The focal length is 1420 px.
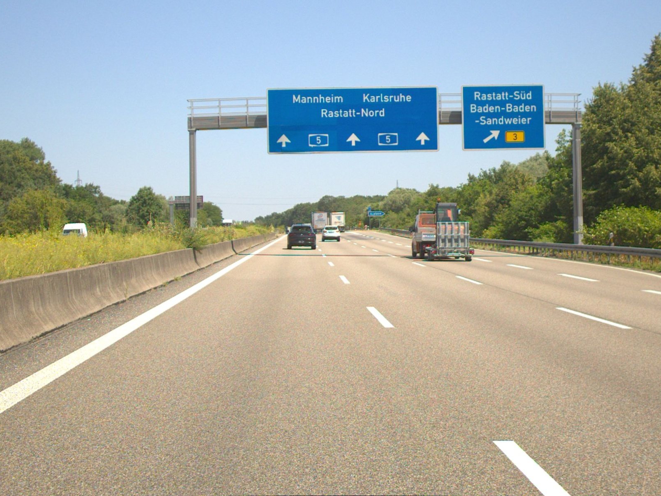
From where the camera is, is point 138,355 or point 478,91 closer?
point 138,355

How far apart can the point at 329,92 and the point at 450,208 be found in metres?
13.6

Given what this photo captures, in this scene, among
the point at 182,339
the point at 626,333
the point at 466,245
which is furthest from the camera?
the point at 466,245

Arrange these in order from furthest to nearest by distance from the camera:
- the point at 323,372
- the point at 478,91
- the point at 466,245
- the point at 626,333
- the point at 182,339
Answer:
the point at 478,91
the point at 466,245
the point at 626,333
the point at 182,339
the point at 323,372

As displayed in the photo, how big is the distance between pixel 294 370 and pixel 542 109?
63.0 meters

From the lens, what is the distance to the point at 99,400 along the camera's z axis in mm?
12447

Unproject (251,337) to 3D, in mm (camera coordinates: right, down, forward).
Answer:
(-1087, 1232, 19559)

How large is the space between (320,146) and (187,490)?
2700 inches

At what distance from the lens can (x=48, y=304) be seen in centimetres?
1965

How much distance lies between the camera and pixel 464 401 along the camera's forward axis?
12740 millimetres

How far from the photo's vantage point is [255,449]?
32.6 ft

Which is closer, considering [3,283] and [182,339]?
[3,283]

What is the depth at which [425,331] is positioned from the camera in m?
21.3

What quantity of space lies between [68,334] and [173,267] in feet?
59.5

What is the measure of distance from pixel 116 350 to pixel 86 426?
687 cm

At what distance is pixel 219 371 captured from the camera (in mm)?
15065

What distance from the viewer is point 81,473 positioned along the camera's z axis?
343 inches

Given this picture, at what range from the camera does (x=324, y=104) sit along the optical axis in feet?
251

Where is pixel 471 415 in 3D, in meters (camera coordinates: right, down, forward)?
(1.17, 1.37, 11.71)

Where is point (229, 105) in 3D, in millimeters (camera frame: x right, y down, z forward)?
(-5501, -7718, 77336)

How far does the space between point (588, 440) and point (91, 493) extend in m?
3.95

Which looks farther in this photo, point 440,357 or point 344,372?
point 440,357

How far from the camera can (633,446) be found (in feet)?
33.2
